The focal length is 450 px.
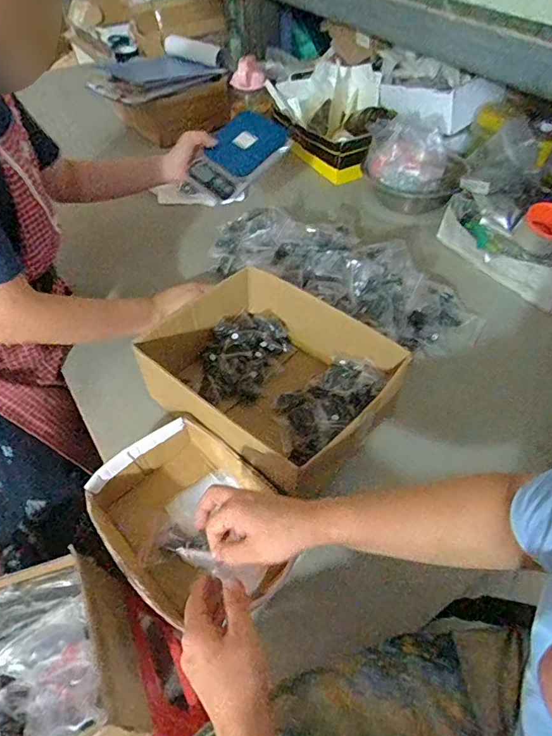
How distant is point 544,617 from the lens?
0.304 meters

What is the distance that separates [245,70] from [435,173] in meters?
0.602

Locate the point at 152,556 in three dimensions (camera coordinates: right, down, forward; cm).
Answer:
(-15.8, 24.2, 57.9)

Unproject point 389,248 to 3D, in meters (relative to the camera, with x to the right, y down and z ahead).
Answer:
(0.223, -0.235, 0.896)

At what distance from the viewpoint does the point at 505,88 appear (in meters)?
1.088

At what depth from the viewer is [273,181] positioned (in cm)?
111.1

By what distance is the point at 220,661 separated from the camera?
1.159 feet

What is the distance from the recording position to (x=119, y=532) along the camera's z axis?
582 mm

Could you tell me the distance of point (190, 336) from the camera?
72.3 centimetres

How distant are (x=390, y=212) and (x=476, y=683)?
0.991 meters

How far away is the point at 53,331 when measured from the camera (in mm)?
686

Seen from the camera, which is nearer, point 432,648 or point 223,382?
point 432,648

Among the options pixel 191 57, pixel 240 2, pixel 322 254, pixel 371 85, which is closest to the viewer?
pixel 322 254

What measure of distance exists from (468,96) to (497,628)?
1.158 meters

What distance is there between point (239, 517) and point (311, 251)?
0.583 metres

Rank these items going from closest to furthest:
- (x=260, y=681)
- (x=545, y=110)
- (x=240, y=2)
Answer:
(x=260, y=681) < (x=545, y=110) < (x=240, y=2)

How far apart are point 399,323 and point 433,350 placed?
0.288 feet

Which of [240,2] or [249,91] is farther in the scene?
[240,2]

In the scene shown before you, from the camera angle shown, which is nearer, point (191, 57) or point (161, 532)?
point (161, 532)

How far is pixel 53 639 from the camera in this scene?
648mm

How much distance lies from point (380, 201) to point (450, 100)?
29.6 centimetres

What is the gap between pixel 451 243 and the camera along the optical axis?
101.0cm

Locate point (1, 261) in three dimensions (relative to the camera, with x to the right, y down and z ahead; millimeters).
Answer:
(-373, -145, 616)
